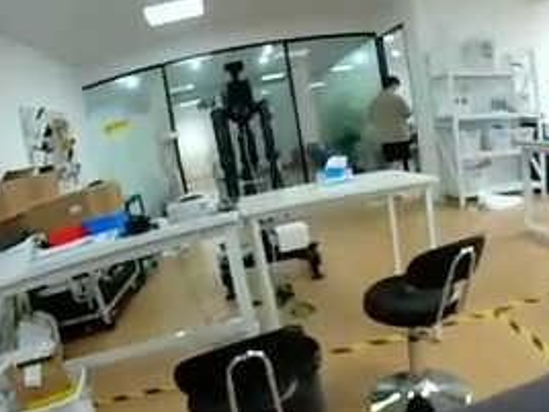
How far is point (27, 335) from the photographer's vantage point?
213.1 cm

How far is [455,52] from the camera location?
14.283 ft

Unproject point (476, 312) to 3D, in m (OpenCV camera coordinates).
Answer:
(1.019, 0.510, 1.985)

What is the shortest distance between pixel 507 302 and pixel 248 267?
6.132 feet

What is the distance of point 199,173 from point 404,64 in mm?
2954

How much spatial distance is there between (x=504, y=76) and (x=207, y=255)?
3.73 metres

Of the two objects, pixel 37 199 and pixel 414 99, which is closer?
pixel 37 199

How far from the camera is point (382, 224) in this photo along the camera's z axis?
4.13 m

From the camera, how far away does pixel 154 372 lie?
2.06m

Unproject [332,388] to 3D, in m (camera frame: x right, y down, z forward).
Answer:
(0.230, 0.733, 1.635)

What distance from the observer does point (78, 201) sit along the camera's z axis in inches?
105.62

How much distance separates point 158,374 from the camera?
6.604 ft

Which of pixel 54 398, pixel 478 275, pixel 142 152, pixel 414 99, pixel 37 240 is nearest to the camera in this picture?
pixel 54 398

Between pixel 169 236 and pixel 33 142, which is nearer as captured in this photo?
pixel 169 236

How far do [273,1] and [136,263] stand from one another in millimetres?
3257

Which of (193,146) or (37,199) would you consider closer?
(37,199)

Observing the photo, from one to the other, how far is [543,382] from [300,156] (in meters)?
5.61

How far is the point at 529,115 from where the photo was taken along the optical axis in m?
4.33

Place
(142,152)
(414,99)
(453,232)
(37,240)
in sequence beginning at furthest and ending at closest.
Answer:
(142,152), (414,99), (453,232), (37,240)

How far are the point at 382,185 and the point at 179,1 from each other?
3360 millimetres

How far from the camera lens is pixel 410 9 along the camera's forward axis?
4470 millimetres

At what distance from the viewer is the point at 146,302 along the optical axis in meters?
3.21

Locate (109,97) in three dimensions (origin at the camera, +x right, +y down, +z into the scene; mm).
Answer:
(-2226, -1561, 5520)
